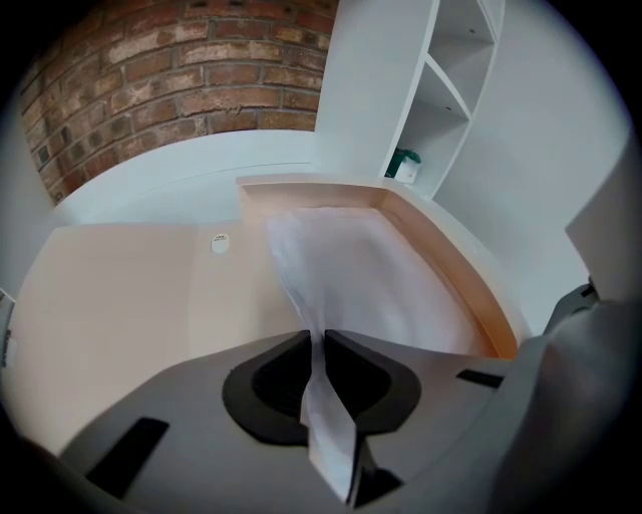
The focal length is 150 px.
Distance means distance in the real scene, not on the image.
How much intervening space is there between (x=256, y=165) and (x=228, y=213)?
0.613ft

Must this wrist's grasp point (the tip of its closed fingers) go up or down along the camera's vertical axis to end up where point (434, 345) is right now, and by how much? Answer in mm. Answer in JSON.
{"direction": "down", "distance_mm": 36}

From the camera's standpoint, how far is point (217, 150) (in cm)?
24.0

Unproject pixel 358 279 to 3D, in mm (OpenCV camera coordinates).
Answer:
(38, 22, 140)

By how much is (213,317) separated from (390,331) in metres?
0.150

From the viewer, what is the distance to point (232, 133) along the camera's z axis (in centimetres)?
23.2

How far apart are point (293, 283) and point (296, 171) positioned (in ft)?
0.977

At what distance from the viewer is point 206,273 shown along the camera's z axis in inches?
4.79

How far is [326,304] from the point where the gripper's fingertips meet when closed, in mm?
21

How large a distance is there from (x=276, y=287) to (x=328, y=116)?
34.8cm

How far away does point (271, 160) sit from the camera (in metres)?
0.314

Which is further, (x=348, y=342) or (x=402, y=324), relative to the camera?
(x=402, y=324)

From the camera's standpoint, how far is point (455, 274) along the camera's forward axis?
13.7 centimetres

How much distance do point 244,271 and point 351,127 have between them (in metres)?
0.288

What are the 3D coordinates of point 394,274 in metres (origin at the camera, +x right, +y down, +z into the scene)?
(0.078, 0.019, 0.145)

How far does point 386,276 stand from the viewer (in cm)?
14.3

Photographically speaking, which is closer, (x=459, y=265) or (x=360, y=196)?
(x=459, y=265)

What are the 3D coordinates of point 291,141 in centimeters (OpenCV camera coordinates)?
(-6.4, -27.0, 30.2)

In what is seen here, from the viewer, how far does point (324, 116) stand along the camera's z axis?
261mm

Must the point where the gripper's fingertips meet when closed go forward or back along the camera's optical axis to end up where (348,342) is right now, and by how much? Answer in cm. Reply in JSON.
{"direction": "back", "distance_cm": 2.4}

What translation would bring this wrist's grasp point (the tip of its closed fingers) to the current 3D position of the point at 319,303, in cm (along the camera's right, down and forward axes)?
(-0.7, -1.2, 1.8)

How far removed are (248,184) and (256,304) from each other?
0.396ft

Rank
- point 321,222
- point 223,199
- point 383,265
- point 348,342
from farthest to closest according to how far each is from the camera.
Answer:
1. point 223,199
2. point 321,222
3. point 383,265
4. point 348,342

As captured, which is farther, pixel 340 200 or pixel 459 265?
pixel 340 200

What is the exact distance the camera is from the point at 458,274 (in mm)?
130

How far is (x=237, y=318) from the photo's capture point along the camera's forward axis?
106mm

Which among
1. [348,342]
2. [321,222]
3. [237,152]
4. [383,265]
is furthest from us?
[237,152]
